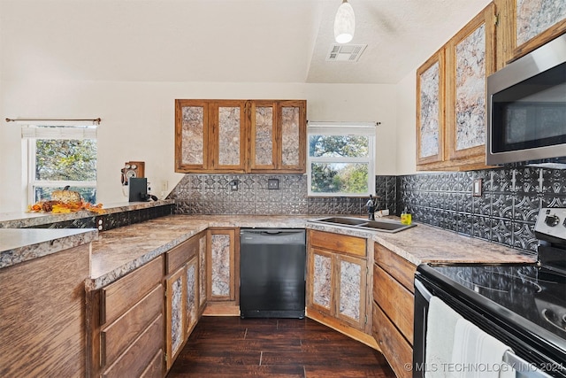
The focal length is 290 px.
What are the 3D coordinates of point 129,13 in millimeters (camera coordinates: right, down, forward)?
(-1366, -1559, 2586)

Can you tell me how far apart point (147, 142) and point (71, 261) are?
2.67 meters

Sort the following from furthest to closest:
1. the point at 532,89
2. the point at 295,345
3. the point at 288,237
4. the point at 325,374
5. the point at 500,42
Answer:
the point at 288,237
the point at 295,345
the point at 325,374
the point at 500,42
the point at 532,89

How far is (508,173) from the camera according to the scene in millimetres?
1618

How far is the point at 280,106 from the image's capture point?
286 centimetres

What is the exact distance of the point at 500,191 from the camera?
1.67m

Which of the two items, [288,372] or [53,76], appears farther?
[53,76]

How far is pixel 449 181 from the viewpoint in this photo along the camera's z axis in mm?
2182

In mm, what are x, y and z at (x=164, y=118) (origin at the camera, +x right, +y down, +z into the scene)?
(-1357, -807, 3312)

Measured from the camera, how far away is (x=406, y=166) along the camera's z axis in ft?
9.75

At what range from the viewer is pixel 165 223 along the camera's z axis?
2.51 m

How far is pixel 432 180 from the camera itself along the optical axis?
2.44 metres

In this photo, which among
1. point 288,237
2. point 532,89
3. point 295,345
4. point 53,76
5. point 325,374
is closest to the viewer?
point 532,89

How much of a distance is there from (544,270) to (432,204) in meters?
1.24

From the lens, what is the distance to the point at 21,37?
2.85 metres

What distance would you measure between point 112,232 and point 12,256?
4.66 feet

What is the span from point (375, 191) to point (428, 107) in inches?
57.1

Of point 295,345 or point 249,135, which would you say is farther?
point 249,135

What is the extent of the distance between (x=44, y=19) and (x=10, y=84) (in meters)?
1.12

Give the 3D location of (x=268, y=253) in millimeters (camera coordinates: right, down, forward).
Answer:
(-129, 570, 2562)

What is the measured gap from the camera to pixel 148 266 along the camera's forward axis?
1457 mm

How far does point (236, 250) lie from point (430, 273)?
178 centimetres
